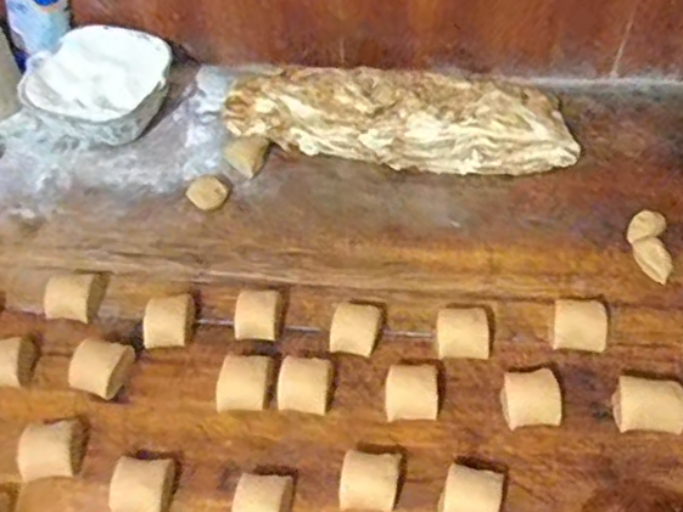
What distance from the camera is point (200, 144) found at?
1.013 metres

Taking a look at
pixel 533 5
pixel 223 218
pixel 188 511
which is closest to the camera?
pixel 188 511

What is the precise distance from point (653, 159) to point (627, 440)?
15.96 inches

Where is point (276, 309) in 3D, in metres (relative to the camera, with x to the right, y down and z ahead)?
(-0.073, 0.061, 0.819)

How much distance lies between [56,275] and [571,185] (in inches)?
25.81

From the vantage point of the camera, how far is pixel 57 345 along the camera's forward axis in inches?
31.77

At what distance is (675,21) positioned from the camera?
1.001 m

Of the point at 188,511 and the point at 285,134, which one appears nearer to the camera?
the point at 188,511

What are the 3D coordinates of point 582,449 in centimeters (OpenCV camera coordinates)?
(24.6, 19.7, 72.9)

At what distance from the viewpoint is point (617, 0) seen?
0.997 metres

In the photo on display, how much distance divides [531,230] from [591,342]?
169mm

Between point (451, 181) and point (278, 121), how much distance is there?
0.248m

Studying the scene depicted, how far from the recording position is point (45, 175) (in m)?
0.971

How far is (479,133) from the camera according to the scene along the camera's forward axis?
93.5 cm

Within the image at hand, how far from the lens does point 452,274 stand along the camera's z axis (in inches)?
34.38

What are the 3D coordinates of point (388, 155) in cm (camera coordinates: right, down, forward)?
(6.5, -13.7, 98.2)

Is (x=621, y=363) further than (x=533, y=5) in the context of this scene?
No

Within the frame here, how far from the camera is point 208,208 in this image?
0.931 meters

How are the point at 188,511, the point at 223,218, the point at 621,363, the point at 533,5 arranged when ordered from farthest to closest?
the point at 533,5 → the point at 223,218 → the point at 621,363 → the point at 188,511

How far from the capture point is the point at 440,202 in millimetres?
943

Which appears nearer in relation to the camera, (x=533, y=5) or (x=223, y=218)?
(x=223, y=218)

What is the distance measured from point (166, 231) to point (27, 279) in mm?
171

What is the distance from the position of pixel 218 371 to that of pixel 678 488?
48.9cm
